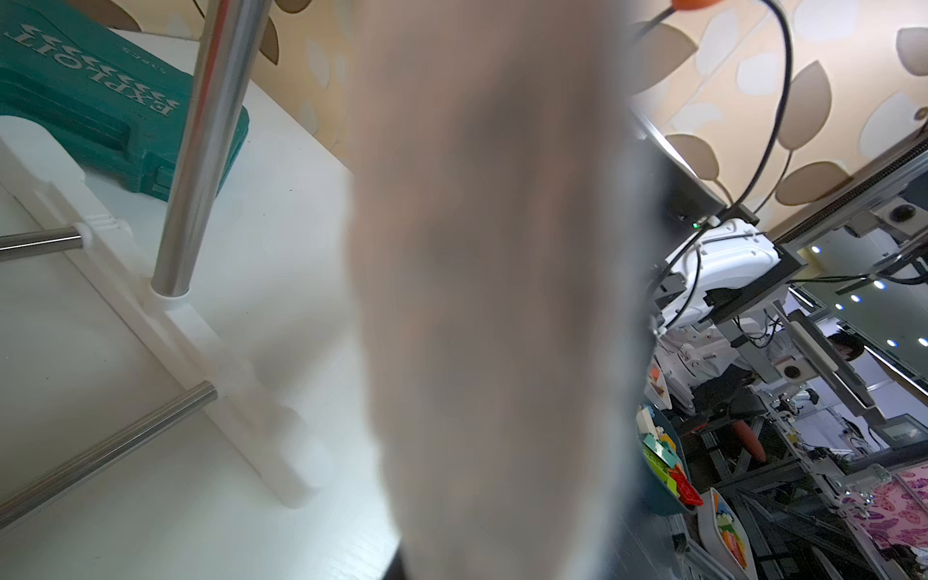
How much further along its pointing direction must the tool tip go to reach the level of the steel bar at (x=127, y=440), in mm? Approximately 93 mm.
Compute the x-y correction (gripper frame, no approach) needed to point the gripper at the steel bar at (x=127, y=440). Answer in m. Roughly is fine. The alignment correction needed for the steel bar at (x=127, y=440) in the gripper's frame is 0.23 m to the left and 0.10 m down.
